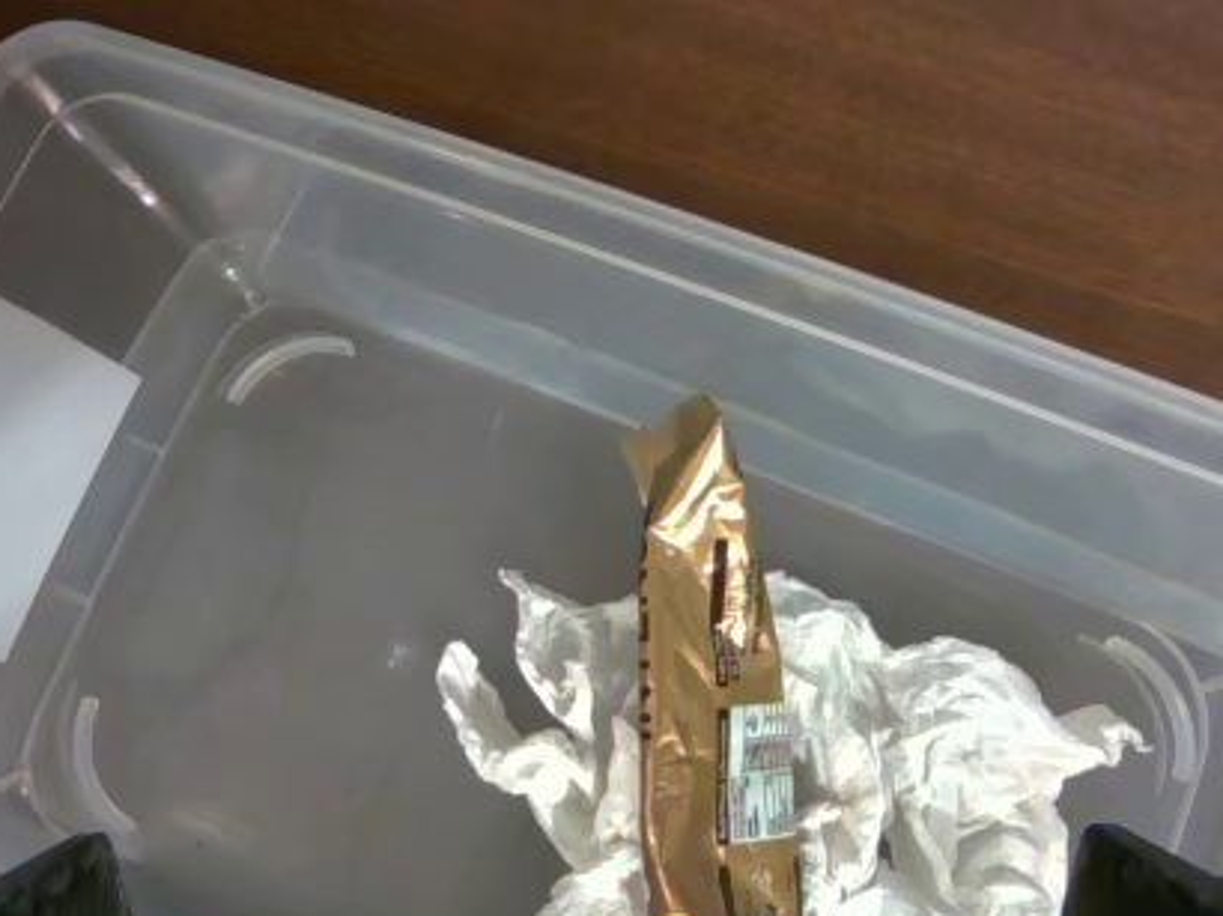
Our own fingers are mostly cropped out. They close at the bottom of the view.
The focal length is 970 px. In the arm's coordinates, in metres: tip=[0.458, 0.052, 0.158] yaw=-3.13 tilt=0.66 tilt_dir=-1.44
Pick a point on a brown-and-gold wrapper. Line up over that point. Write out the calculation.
Brown-and-gold wrapper: at (717, 780)
Going straight down, the gripper lands at: (647, 805)
Gap right in the picture ≈ 0.015 m
Gap up in the picture ≈ 0.005 m
Picture right, in the arm's axes = (cos(yaw), sin(yaw)) = (cos(-3.13), sin(-3.13)) = (-1.000, -0.012)
Picture up, in the arm's axes = (-sin(yaw), cos(yaw)) = (0.012, -1.000)
Move = gap right × picture right + gap up × picture up = 0.015 × (-1.000, -0.012) + 0.005 × (0.012, -1.000) = (-0.015, -0.005) m
Target = tip + move = (0.458, 0.052) + (-0.015, -0.005) = (0.443, 0.047) m
Length of the move = √((-0.015)² + (-0.005)²) = 0.016 m
Lined up to begin with (within 0.02 m)? 0.016 < 0.02, so yes
